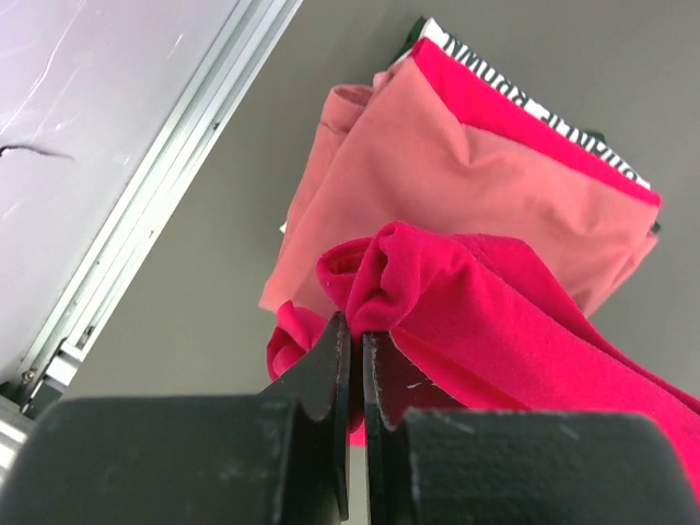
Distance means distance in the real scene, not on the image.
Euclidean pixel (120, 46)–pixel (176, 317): 9.1 inches
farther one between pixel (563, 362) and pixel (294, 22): pixel (294, 22)
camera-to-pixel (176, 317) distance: 16.0 inches
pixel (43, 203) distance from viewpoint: 13.6 inches
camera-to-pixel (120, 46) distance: 12.5 inches
